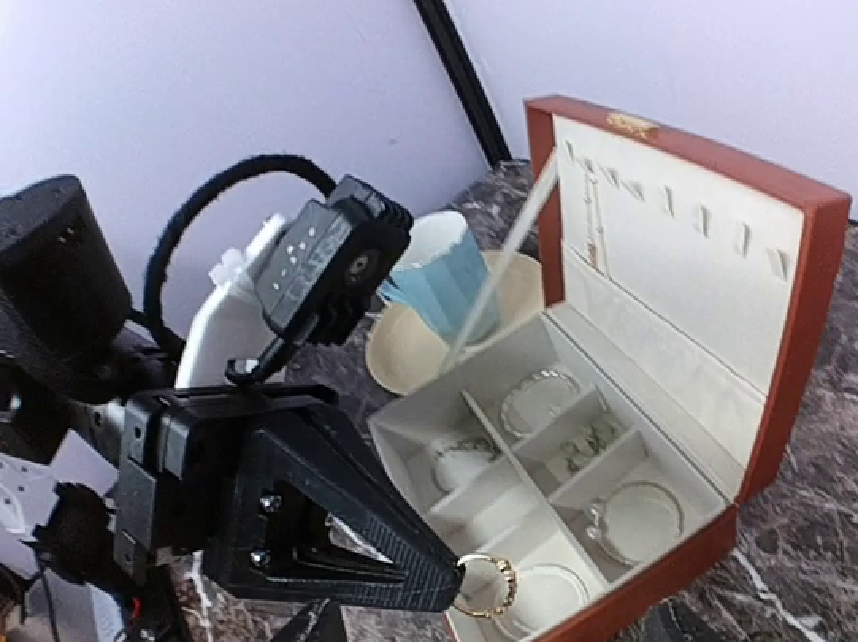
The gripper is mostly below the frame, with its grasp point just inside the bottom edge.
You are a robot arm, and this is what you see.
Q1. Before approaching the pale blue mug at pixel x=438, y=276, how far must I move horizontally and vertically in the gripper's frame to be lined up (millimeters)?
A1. 48 millimetres to the left / 51 millimetres down

